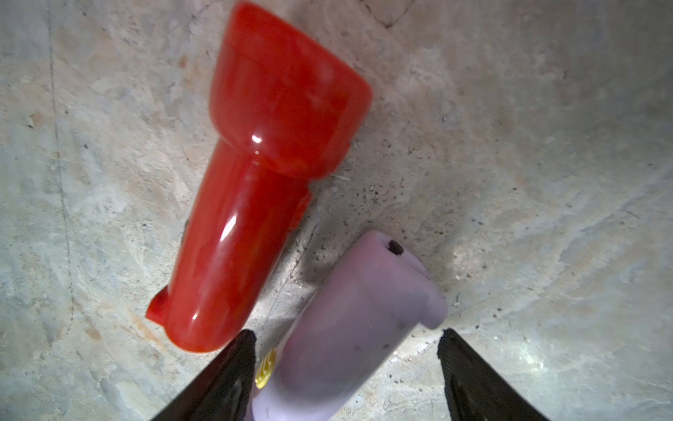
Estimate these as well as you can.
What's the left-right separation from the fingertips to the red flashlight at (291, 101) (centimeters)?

1.4 left

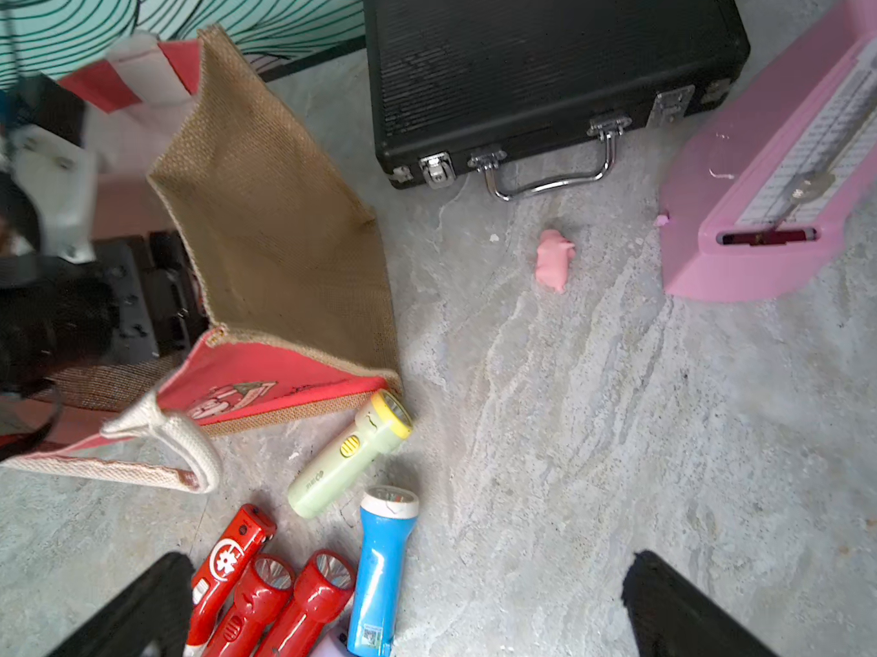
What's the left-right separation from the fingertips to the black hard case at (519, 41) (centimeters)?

10.3 right

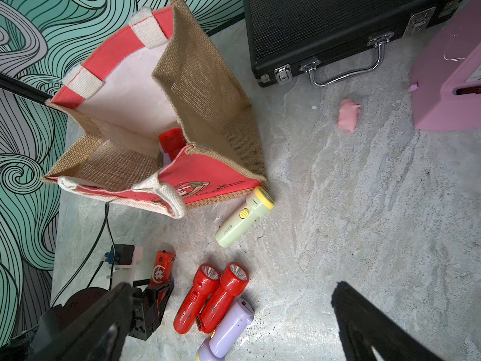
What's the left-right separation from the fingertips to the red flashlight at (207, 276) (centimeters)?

3.7 left

